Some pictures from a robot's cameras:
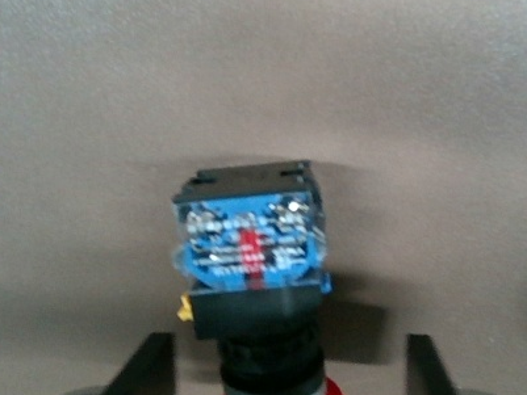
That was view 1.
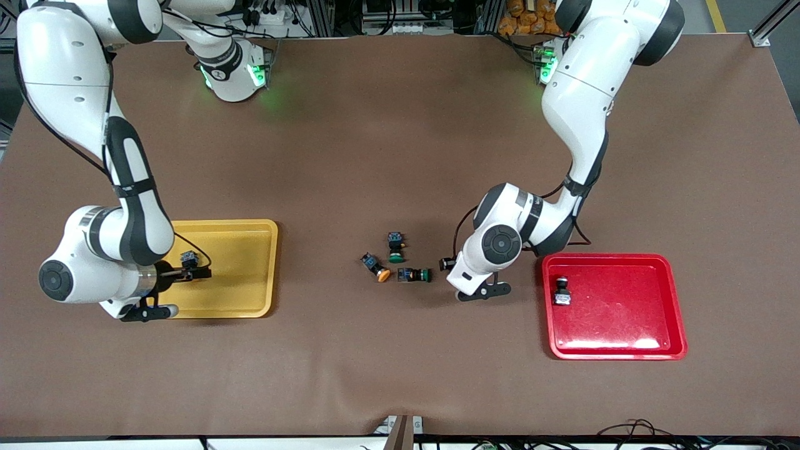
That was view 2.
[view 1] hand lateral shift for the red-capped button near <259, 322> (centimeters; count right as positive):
-0.5
